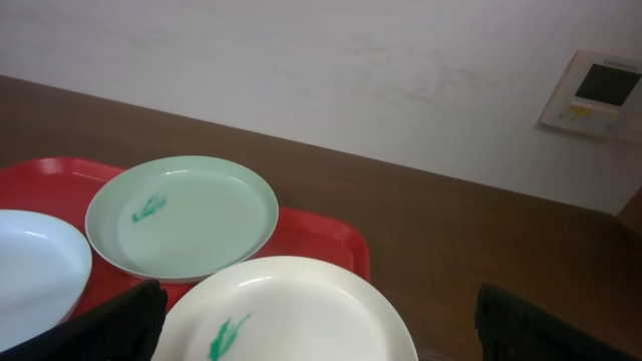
Give me the depth of the white plate near (292, 305). Use centimeters. Roughly is fine. Digits only. 28
Give me the depth of the green plate near (183, 228). Use centimeters. Roughly is fine. Digits only. 35
Give me the depth of the spot at (444, 218). Use centimeters. Roughly is fine. Digits only. 50
Give me the depth of the spot at (189, 318). Use centimeters. Roughly is fine. Digits only. 25
Give me the depth of the spot at (270, 183). Use centimeters. Roughly is fine. Digits only. 48
